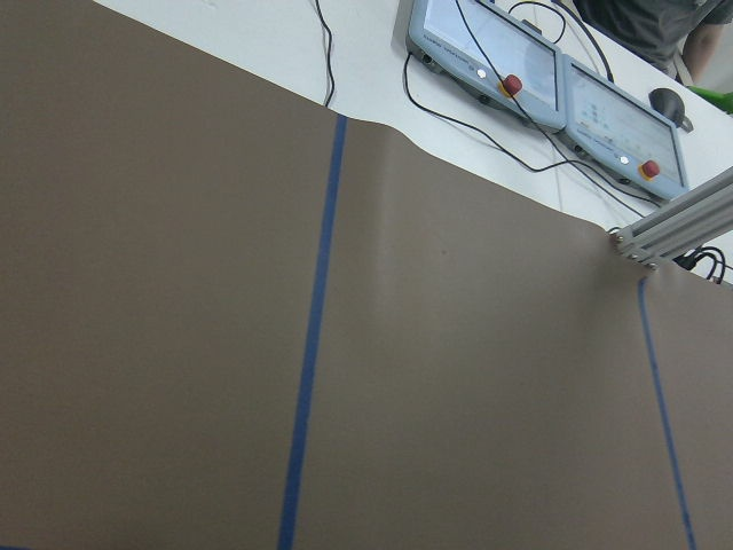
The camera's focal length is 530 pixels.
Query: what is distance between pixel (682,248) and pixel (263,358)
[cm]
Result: 48.5 cm
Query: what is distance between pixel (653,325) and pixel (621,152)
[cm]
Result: 37.0 cm
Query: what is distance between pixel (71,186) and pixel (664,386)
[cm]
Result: 52.9 cm
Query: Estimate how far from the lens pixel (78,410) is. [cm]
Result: 30.9 cm
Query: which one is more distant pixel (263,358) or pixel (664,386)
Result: pixel (664,386)
